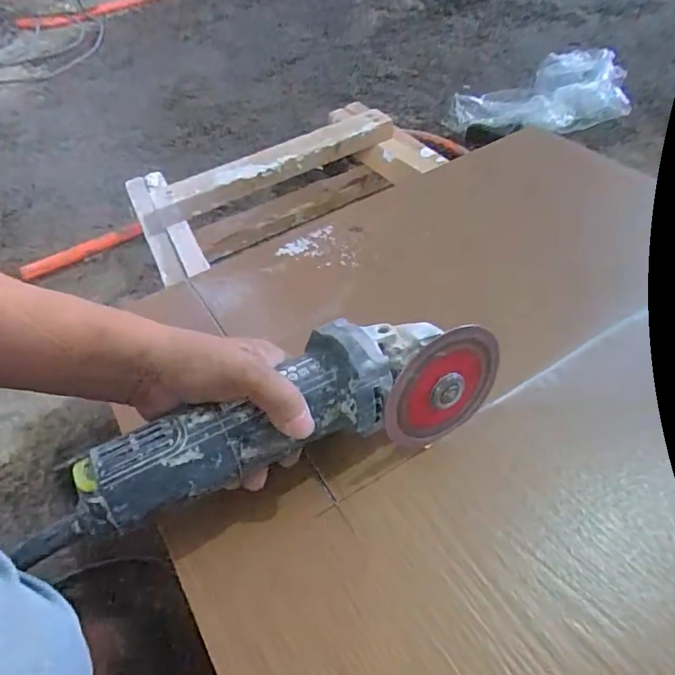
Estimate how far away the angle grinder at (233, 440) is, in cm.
34.7
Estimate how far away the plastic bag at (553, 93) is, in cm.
91.4
